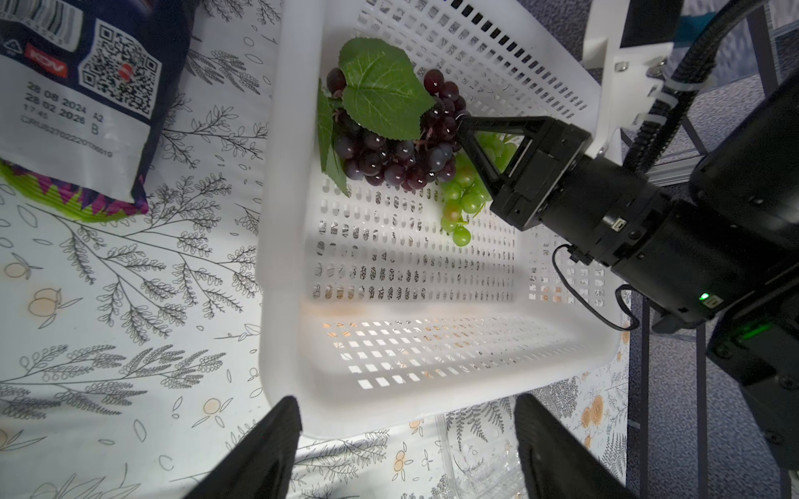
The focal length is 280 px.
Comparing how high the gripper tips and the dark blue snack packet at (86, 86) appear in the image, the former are lower.
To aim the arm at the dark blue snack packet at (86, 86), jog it 15 centimetres to the left and 9 centimetres up.
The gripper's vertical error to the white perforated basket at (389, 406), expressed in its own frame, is 4 centimetres down.
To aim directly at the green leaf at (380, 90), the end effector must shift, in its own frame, up.
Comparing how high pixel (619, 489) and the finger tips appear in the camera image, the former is lower.
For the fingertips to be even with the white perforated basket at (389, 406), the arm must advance 3 centimetres.
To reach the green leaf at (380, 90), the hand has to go left.
